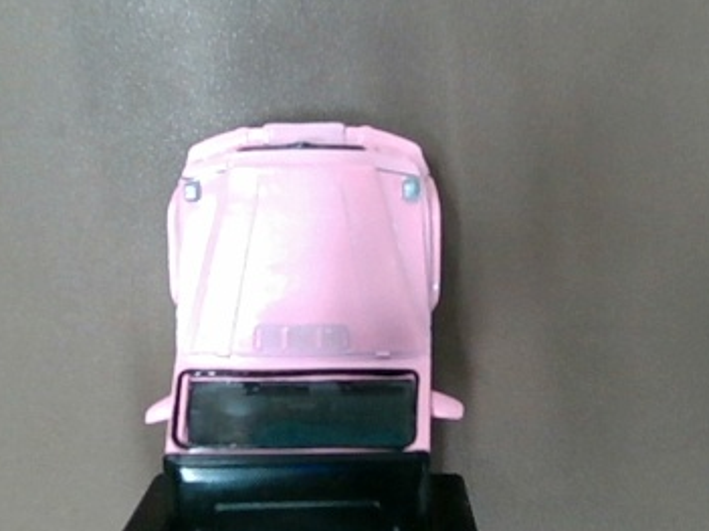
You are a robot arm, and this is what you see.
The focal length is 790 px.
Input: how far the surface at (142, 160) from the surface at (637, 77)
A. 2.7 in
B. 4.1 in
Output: B.
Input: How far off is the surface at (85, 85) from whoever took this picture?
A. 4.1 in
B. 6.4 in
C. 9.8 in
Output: B.
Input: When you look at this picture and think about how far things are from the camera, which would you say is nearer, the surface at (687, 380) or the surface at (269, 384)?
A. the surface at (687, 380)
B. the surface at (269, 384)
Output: B.
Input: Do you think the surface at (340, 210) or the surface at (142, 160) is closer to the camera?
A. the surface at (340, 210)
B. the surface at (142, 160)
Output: A.
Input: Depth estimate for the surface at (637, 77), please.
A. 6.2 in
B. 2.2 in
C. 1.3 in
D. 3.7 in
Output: A.
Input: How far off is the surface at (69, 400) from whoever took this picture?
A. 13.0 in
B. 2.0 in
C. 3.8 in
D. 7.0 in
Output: D.
